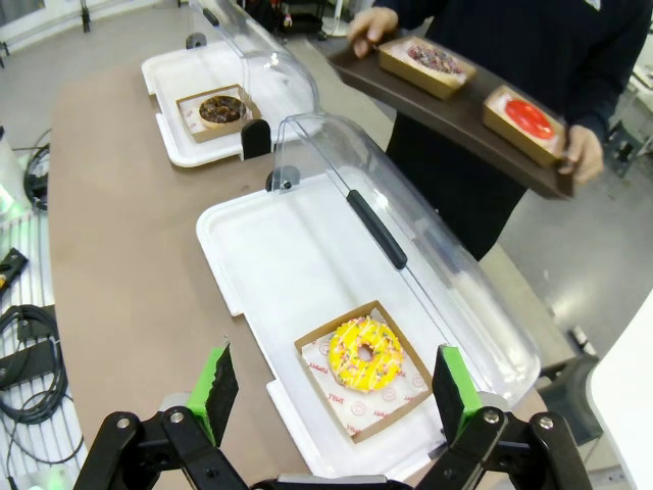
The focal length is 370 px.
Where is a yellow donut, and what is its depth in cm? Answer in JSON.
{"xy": [359, 375], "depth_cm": 42.7}
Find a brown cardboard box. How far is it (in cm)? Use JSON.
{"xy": [545, 152], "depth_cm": 40.3}
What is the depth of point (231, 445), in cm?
38.8
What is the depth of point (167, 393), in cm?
41.1
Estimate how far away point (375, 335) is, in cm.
45.4
